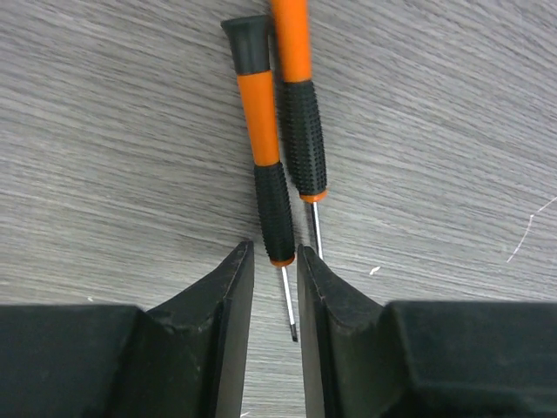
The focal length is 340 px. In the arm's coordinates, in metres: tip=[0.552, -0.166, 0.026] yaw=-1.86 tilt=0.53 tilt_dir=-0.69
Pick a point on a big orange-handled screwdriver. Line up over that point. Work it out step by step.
Big orange-handled screwdriver: pixel (302, 137)
Where the gripper would land: (274, 249)
Gap right in the image ≈ 0.008 m
Gap up in the image ≈ 0.050 m
Image right, in the arm's axes = (cos(yaw), sin(yaw)) = (cos(-1.86), sin(-1.86)) = (-0.285, -0.958)
Image up, in the arm's axes = (-sin(yaw), cos(yaw)) = (0.958, -0.285)
Move = gap right · image right + gap up · image up = 0.008 · (-0.285, -0.958) + 0.050 · (0.958, -0.285) = (0.046, -0.022) m
New position = tip + move = (0.552, -0.166) + (0.046, -0.022) = (0.598, -0.188) m
Distance to move = √(0.046² + (-0.022)²) = 0.051 m
Lined up before the move (within 0.02 m)? 0.051 ≥ 0.02, so no
